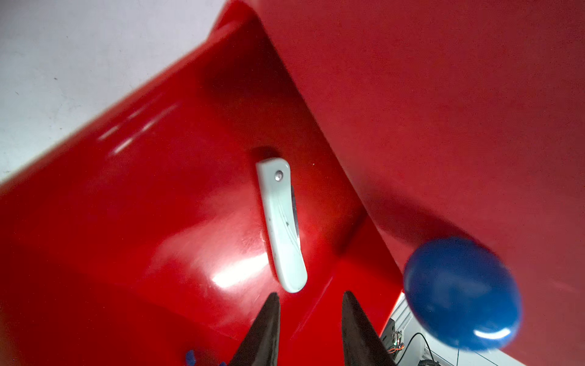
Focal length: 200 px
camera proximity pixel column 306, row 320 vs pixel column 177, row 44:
pixel column 177, row 44
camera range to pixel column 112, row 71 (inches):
5.5
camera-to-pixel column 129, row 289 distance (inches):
4.6
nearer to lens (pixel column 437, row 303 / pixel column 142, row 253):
pixel column 437, row 303
